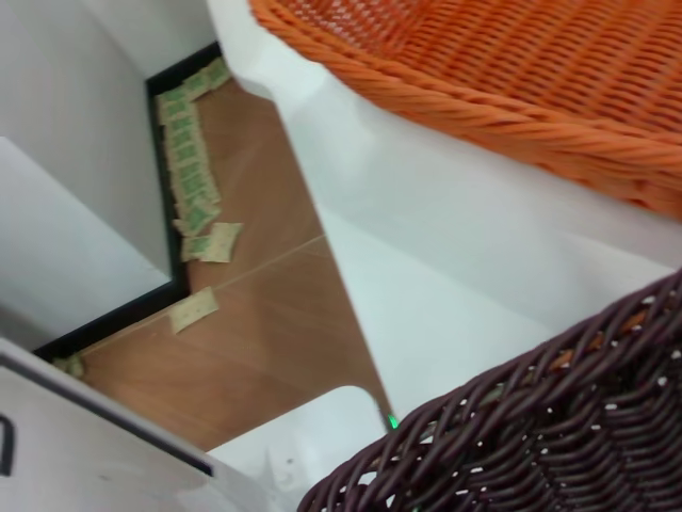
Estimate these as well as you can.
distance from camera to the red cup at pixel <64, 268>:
no red cup in this image
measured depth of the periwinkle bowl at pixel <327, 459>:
periwinkle bowl not visible
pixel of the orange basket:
<512, 75>
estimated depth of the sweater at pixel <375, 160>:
no sweater in this image
